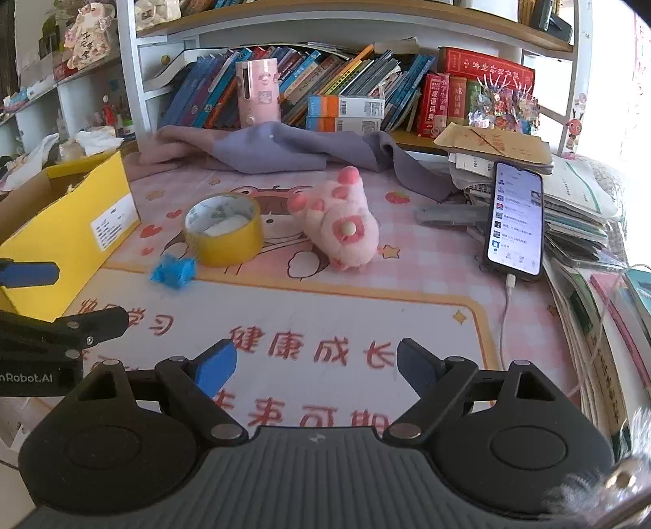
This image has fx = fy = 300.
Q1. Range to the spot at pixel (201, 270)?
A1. approximately 31.3 centimeters

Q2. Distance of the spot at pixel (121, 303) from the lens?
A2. approximately 27.6 centimeters

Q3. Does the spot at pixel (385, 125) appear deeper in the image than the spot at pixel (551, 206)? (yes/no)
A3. yes

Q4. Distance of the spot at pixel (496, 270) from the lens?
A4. approximately 30.3 centimeters

